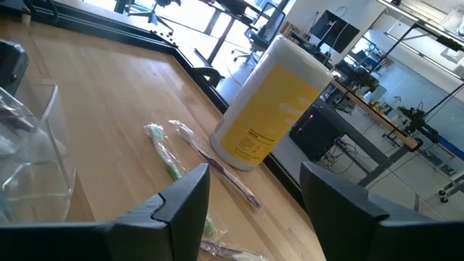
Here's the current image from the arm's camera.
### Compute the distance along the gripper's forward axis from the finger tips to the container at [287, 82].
about 24.3 centimetres

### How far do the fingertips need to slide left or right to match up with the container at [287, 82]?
right by 6.1 centimetres

